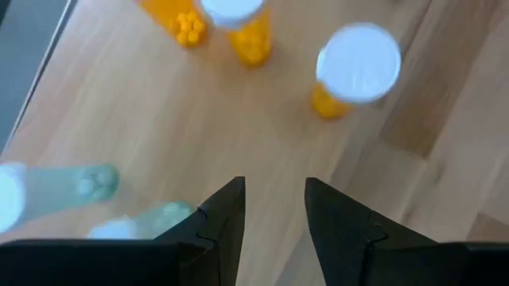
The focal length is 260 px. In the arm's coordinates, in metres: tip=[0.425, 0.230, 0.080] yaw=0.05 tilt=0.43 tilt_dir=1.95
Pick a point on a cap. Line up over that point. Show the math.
Cap: pixel (359, 58)
Where the gripper would land: (284, 182)
Offset right in the picture: about 0.028 m
Offset up in the picture: about 0.047 m
Picture right, in the arm's axes = (cos(yaw), sin(yaw)) = (cos(0.05), sin(0.05)) = (0.999, 0.050)
Picture up, in the arm's axes = (-sin(yaw), cos(yaw)) = (-0.050, 0.999)
Move = offset right * picture right + offset up * picture up = 0.028 * (0.999, 0.050) + 0.047 * (-0.050, 0.999) = (0.026, 0.048) m
Goal = tip + move = (0.425, 0.230) + (0.026, 0.048) = (0.451, 0.278) m
Distance to move = sqrt(0.026^2 + 0.048^2) = 0.055 m
Lined up already (within 0.02 m)? 0.055 >= 0.02, so no
